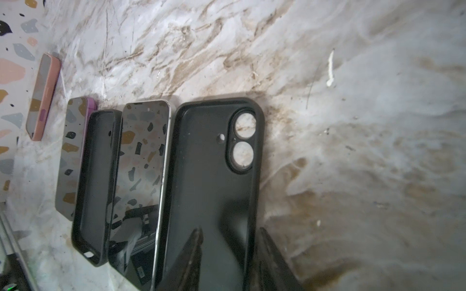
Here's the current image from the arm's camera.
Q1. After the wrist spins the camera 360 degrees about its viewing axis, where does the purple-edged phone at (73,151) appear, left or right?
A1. left

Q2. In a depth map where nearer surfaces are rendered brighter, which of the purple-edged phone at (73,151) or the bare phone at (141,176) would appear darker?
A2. the purple-edged phone

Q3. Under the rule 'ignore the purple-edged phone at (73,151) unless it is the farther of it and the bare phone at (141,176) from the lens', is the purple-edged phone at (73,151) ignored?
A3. no

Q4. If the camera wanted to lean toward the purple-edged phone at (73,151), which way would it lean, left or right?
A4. left

